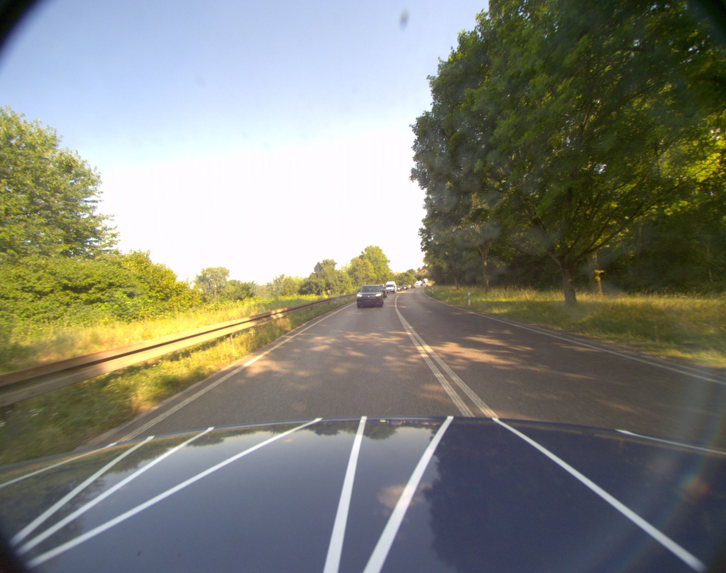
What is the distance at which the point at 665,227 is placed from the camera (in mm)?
21399

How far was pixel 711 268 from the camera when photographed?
17.3 metres

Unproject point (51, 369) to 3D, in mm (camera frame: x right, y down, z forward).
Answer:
(-5170, 1318, 4217)

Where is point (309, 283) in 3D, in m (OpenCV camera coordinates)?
(-10.56, -1.18, 49.18)

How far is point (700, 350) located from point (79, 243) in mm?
22767

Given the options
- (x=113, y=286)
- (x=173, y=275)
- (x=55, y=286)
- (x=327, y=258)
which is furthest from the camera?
(x=327, y=258)

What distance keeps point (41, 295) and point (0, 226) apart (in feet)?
13.3

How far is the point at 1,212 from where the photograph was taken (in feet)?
28.9

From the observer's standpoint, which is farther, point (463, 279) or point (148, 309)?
point (463, 279)

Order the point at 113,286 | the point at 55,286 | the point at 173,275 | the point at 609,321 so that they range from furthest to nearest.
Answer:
the point at 173,275
the point at 113,286
the point at 55,286
the point at 609,321

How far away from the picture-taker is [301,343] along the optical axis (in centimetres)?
773

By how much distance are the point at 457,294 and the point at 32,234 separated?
29.1 metres

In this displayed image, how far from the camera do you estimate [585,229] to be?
10.9 metres

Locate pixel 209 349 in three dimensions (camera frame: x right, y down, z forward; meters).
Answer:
(-3.85, 1.50, 6.34)

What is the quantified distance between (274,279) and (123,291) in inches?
1599

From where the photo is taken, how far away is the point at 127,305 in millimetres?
10987

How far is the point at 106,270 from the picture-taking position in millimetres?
11419

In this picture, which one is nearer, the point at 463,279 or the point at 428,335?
the point at 428,335

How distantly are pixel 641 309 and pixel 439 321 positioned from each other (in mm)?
7432

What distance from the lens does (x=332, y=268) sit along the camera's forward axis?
51.6 meters

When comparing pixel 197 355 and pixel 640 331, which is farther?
pixel 640 331

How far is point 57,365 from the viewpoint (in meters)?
4.35

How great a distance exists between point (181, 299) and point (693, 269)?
33505 millimetres
